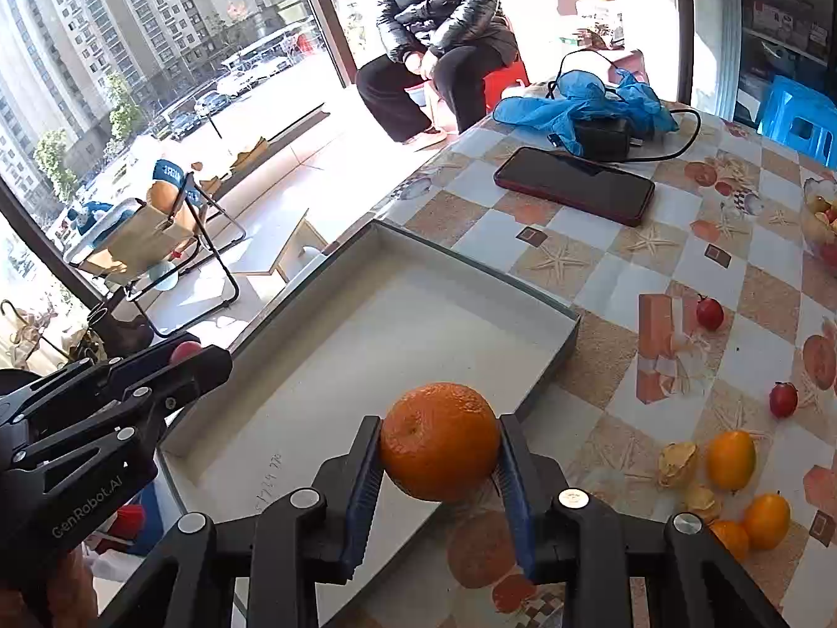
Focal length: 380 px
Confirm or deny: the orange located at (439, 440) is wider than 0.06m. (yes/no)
No
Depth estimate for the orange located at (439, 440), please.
0.095m
